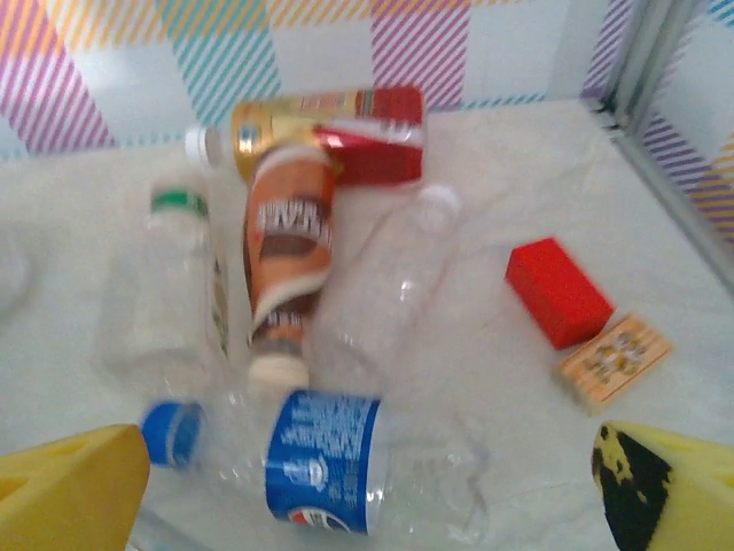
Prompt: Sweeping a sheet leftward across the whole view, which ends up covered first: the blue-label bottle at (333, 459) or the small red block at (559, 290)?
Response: the small red block

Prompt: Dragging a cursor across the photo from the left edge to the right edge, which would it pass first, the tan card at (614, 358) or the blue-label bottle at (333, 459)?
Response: the blue-label bottle

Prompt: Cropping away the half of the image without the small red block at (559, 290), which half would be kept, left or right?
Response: right

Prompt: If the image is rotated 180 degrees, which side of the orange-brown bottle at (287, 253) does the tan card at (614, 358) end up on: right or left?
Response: left

